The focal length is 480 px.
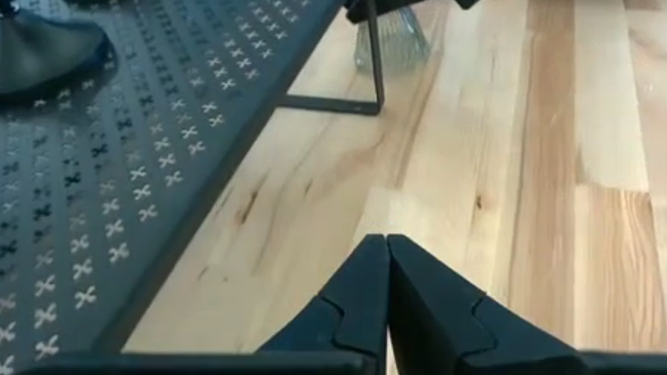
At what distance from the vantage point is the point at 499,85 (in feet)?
1.33

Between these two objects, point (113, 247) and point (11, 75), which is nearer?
point (113, 247)

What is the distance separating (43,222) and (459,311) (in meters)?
0.16

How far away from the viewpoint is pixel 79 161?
0.626ft

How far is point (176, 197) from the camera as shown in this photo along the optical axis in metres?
0.17

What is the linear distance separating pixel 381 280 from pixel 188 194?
0.347 ft

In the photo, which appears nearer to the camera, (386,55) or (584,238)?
(584,238)

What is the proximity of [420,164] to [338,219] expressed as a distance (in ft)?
0.25

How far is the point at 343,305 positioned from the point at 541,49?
43.0 cm

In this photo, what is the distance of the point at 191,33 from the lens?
0.25 meters

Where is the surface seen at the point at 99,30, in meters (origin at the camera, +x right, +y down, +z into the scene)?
(-0.122, -0.082, 0.251)

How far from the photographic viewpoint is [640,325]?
251mm

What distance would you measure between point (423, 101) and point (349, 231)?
145 millimetres

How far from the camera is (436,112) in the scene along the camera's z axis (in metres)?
0.39

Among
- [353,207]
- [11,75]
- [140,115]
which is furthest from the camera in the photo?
[353,207]

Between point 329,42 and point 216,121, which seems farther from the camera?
point 329,42

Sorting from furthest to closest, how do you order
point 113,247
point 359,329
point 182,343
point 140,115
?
point 182,343, point 140,115, point 113,247, point 359,329

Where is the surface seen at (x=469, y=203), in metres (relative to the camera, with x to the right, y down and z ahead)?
(0.092, 0.010, 0.325)

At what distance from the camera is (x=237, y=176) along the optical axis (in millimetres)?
378

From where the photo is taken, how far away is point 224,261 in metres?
0.32

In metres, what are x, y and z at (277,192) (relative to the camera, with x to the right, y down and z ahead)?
(-0.041, 0.004, 0.360)

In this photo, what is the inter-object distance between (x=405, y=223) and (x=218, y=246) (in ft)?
0.42

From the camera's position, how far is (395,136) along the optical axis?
0.38m
